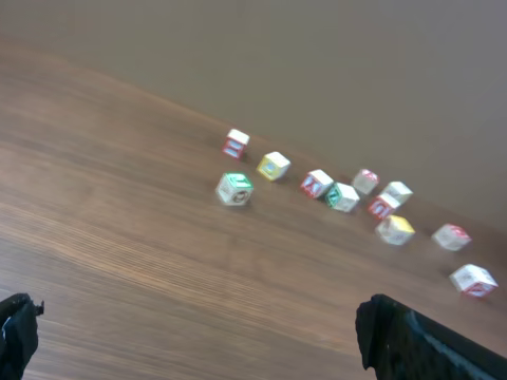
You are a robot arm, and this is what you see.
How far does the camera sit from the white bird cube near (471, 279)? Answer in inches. Seen from the camera, the white bird cube near (471, 279) lies at a depth of 18.3 in.
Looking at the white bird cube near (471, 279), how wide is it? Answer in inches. The white bird cube near (471, 279) is approximately 1.7 in in width.
